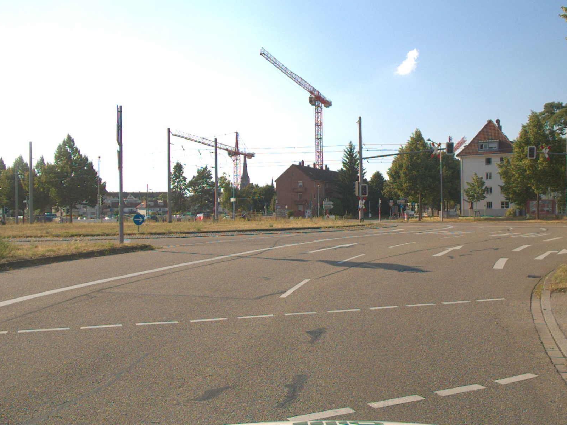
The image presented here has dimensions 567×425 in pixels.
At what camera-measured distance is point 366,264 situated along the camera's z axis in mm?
15792

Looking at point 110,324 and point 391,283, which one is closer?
point 110,324

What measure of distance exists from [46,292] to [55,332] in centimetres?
365

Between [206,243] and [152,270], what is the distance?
10.0 metres

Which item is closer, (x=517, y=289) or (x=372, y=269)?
(x=517, y=289)

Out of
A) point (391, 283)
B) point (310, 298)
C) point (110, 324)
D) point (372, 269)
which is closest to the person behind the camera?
point (110, 324)

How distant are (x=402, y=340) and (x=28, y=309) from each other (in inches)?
230

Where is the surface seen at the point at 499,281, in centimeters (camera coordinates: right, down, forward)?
(464, 141, 1214)

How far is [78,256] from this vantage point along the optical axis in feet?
58.2

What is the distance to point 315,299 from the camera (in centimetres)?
978

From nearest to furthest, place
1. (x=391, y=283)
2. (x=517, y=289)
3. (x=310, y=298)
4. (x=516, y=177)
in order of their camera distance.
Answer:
(x=310, y=298)
(x=517, y=289)
(x=391, y=283)
(x=516, y=177)

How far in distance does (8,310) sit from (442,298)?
7.00 m

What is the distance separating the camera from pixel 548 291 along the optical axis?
10335mm

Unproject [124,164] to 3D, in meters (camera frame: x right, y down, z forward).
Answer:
(-5.96, -1.71, 21.73)

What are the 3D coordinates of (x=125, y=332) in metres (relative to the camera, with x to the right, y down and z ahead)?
(-1.97, 1.44, 7.27)

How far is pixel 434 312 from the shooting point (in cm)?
854

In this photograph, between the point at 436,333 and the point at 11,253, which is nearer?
the point at 436,333

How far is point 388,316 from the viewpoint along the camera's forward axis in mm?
8273

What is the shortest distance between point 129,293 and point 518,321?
21.9 feet

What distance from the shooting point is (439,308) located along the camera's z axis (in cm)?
886

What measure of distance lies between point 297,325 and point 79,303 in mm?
4124

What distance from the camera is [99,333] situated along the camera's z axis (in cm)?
714

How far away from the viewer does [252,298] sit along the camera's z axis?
997cm
